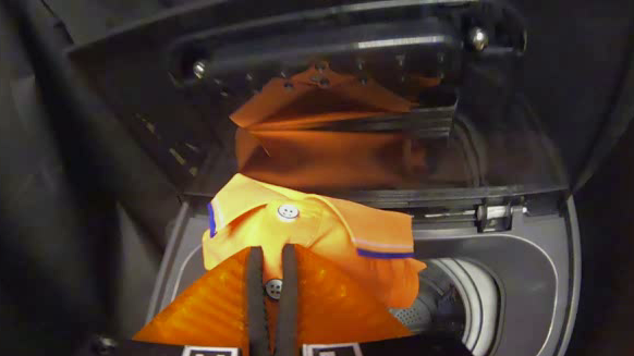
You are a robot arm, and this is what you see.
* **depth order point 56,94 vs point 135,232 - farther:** point 135,232
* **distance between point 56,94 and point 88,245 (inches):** 16.3
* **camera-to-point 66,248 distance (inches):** 25.5
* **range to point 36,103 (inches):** 20.0
